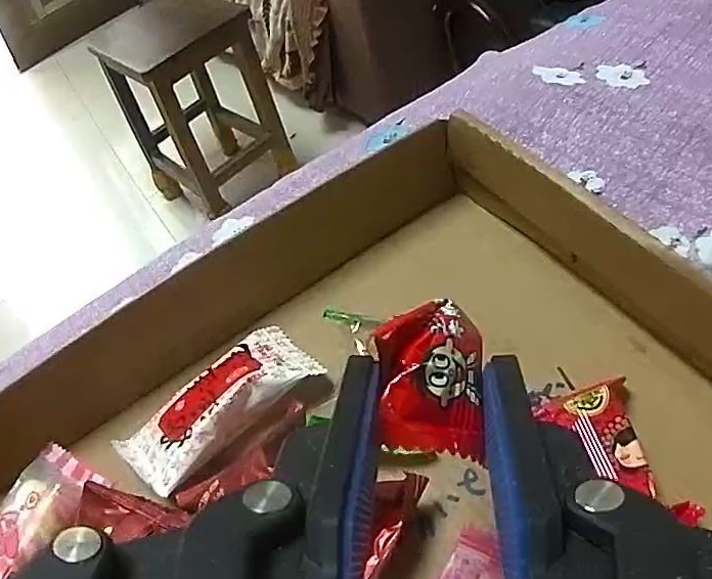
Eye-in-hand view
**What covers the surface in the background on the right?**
It is covered with a purple cloth that has white and blue flowers on it.

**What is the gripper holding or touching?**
A shiny red packet with a cartoon face is between the gripper's jaws.

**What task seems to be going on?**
Picking up wrapped snacks or candies

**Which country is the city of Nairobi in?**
Nairobi is in Kenya.

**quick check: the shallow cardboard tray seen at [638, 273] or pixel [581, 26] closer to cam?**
the shallow cardboard tray seen at [638, 273]

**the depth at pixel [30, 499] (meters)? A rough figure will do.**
approx. 0.19 meters

